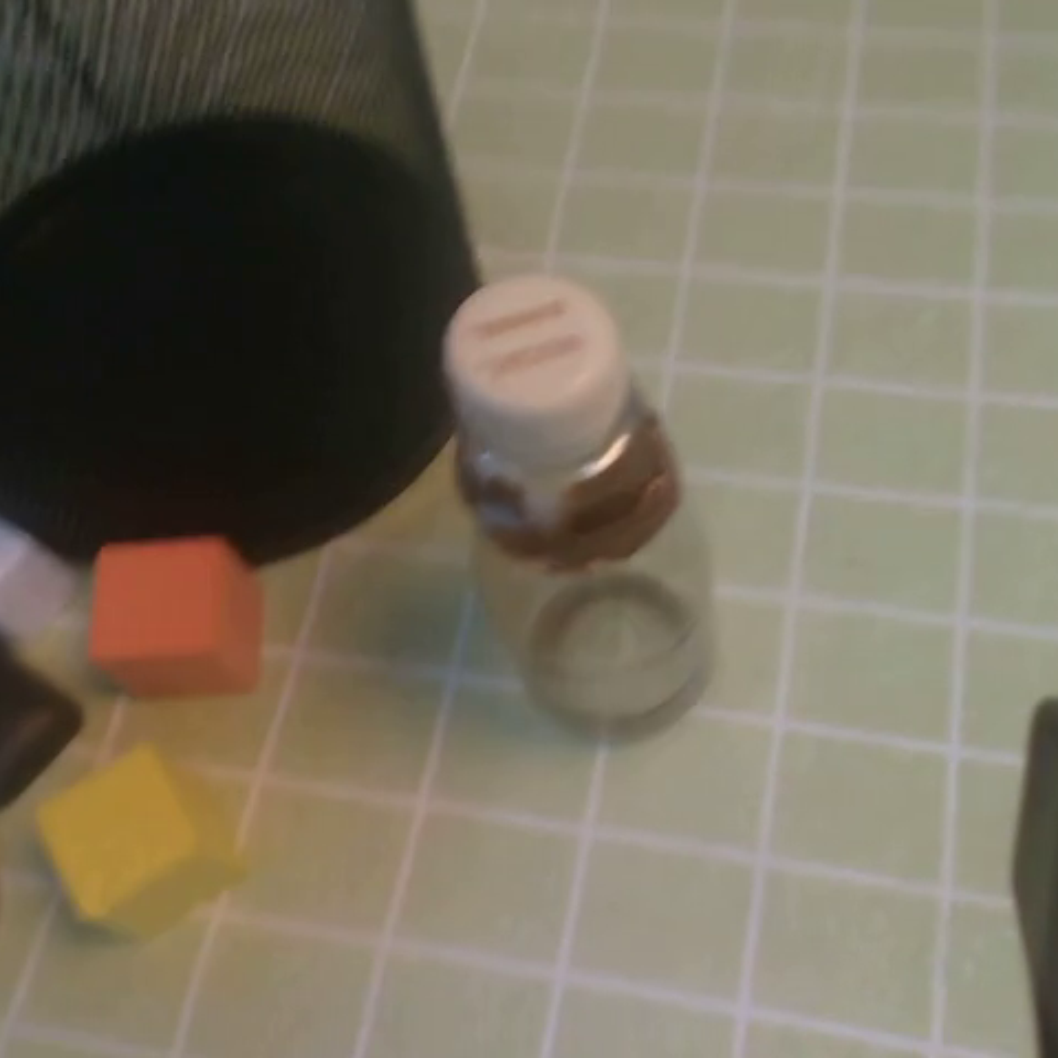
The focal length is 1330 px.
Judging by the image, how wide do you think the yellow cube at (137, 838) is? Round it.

Around 4 cm across.

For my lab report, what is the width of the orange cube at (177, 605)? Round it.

Probably around 5 cm.

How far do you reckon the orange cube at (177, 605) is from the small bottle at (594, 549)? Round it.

It's about 16 cm.

